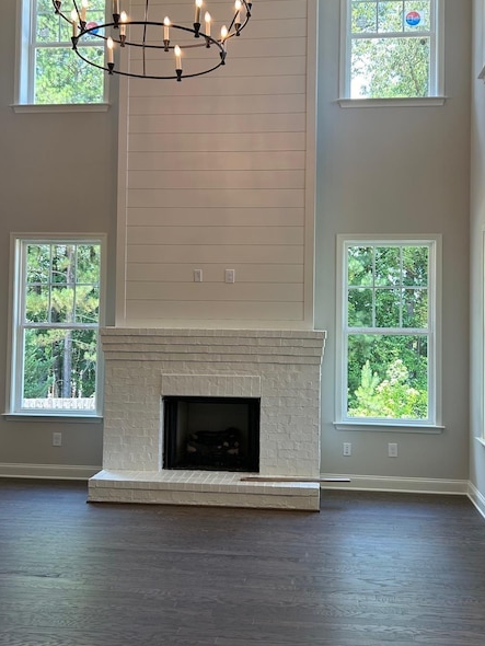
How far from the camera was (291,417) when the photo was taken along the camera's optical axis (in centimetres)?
550

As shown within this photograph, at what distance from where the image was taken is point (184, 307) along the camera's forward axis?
225 inches

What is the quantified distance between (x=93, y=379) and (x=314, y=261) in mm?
2382

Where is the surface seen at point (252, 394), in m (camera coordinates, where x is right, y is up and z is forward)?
(0.09, -0.60, 5.54)

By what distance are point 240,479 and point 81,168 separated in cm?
320

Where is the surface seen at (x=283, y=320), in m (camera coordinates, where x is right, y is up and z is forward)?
(0.35, 0.03, 5.58)

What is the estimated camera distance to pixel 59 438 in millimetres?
6186

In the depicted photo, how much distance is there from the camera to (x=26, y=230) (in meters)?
6.18

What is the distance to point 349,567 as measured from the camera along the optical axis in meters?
4.02

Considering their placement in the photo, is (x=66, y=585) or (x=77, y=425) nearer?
(x=66, y=585)

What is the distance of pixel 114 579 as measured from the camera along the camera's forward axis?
381 centimetres

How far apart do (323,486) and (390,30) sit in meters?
4.22

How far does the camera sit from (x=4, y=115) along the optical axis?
6176mm

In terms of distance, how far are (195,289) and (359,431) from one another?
1.95 m

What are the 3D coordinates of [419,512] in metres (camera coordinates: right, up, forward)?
(1.40, -1.50, 5.17)

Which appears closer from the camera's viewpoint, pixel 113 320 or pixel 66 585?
pixel 66 585

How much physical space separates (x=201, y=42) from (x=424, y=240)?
2.63 metres

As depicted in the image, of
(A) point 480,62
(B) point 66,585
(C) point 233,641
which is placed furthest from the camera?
(A) point 480,62

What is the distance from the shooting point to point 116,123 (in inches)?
236

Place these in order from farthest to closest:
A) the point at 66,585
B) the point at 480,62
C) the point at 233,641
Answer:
the point at 480,62 → the point at 66,585 → the point at 233,641

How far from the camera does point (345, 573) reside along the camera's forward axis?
12.9ft

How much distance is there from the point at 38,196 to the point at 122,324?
1544 mm
